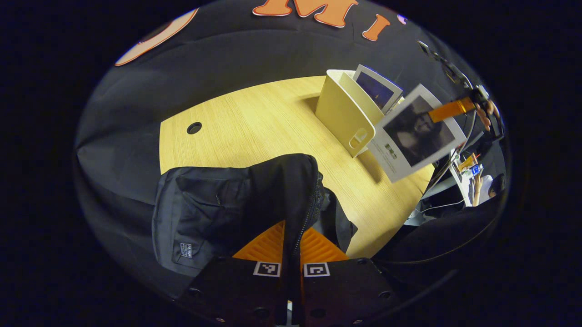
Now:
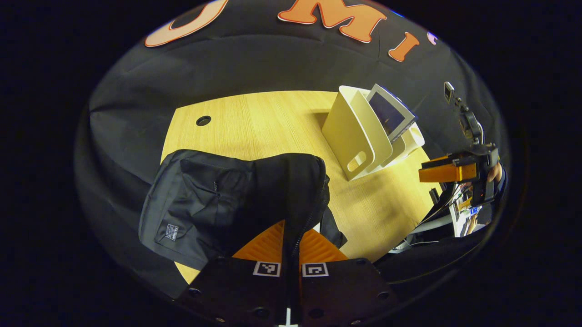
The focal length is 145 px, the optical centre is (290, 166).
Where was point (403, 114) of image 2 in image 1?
[391, 89]
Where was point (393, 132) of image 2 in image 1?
[385, 106]
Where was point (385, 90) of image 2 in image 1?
[369, 69]
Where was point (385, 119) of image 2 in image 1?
[375, 95]
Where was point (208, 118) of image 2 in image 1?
[198, 124]
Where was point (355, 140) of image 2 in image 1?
[351, 118]
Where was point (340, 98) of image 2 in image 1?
[329, 81]
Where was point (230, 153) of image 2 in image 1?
[231, 155]
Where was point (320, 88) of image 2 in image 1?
[302, 75]
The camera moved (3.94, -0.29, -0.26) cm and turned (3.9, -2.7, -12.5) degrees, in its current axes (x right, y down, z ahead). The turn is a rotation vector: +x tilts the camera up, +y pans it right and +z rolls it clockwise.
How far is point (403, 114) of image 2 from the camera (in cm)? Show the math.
In image 1: (391, 89)
Lens distortion: too large to triangulate
Depth: about 26.8 cm
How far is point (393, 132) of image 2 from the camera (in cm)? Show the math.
In image 1: (385, 106)
Lens distortion: too large to triangulate
Depth: about 31.8 cm
